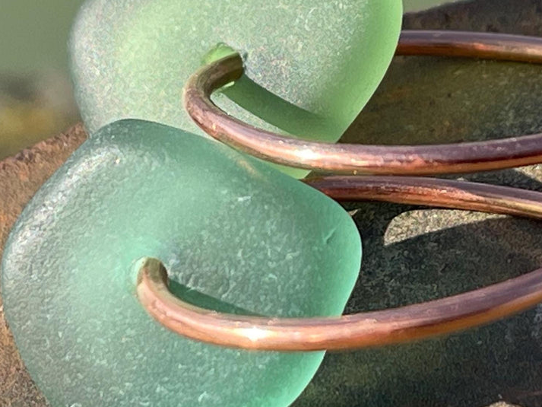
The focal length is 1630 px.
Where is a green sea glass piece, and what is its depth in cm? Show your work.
Pixel: (205, 262)
Endpoints: (11, 329), (356, 233)
Apparent size = √((356 − 11)² + (329 − 233)²) = 358 px
Real size ≈ 2.1 cm
Distance from the camera = focal length × real size / apparent size = 1630 × 2.1 / 358 = 9.6 cm
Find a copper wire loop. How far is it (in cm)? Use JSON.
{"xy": [500, 292], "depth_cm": 8.8}
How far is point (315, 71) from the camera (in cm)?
10.6
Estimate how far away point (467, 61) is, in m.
0.122
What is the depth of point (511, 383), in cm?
10.1
